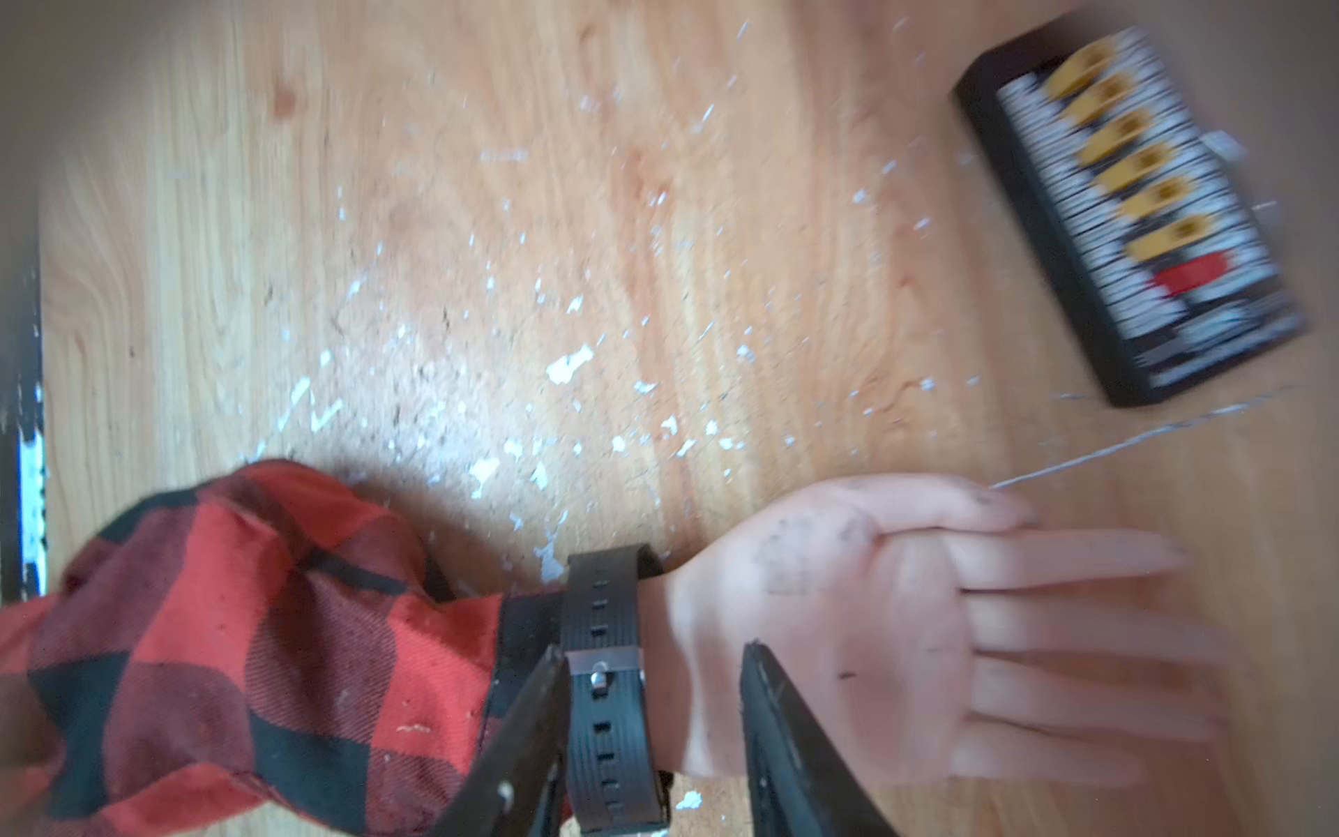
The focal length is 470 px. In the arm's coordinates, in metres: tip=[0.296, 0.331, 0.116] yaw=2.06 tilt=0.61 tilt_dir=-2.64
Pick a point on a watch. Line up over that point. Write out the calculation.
Watch: pixel (616, 786)
Spot straight below the gripper: (659, 606)
Error right in the image ≈ -0.011 m
Error up in the image ≈ -0.040 m
Image right, in the arm's axes = (cos(yaw), sin(yaw)) = (cos(2.06), sin(2.06)) = (-0.470, 0.883)
Image up, in the arm's axes = (-sin(yaw), cos(yaw)) = (-0.883, -0.470)
Move = error right · image right + error up · image up = -0.011 · (-0.470, 0.883) + (-0.040) · (-0.883, -0.470) = (0.040, 0.009) m
Goal = tip + move = (0.296, 0.331) + (0.040, 0.009) = (0.336, 0.340) m
Length of the move = √(0.040² + 0.009²) = 0.041 m
Lined up to begin with (within 0.02 m)? 0.041 ≥ 0.02, so no
